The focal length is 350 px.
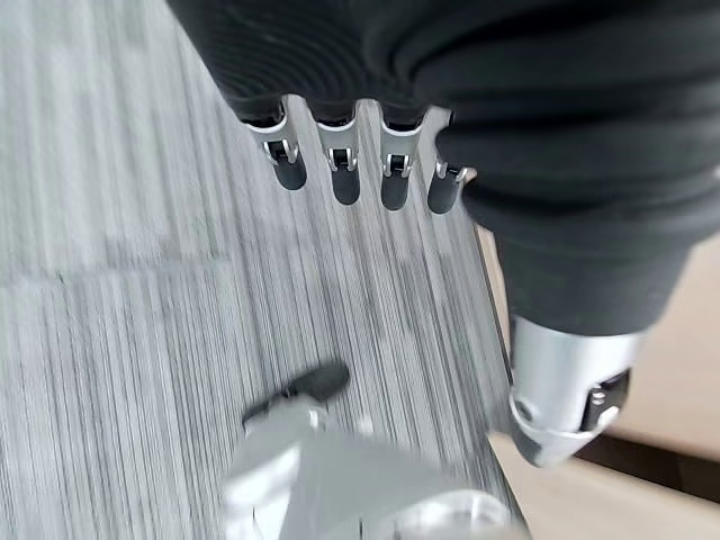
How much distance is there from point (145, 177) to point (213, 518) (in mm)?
516

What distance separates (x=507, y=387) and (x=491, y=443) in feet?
0.382

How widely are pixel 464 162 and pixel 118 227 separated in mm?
600

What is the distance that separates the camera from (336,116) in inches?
5.09

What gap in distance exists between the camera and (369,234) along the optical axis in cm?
66.3

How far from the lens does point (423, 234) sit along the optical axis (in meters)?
0.707

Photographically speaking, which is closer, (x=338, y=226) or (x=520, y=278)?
(x=520, y=278)

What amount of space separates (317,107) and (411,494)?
180 millimetres

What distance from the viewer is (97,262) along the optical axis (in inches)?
19.80

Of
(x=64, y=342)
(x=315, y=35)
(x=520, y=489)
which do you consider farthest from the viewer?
(x=520, y=489)

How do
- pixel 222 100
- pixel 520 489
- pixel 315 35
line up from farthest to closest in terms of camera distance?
pixel 520 489 > pixel 222 100 > pixel 315 35

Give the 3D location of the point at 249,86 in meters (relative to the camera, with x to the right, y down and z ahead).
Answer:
(-0.028, -0.048, 0.084)

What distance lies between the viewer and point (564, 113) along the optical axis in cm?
4.5

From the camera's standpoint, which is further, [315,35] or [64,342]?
[64,342]

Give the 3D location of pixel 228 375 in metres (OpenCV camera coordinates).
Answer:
(-0.216, 0.133, 0.543)

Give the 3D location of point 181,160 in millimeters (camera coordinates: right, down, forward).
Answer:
(-297, -204, 561)

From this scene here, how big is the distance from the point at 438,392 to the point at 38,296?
2.085ft

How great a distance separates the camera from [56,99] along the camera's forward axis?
514 mm

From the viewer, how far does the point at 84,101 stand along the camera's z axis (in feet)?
1.726

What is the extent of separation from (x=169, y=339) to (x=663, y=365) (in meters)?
0.667

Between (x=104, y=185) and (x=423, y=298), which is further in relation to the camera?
(x=423, y=298)

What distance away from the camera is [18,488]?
0.436m

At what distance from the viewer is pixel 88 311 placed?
19.35 inches
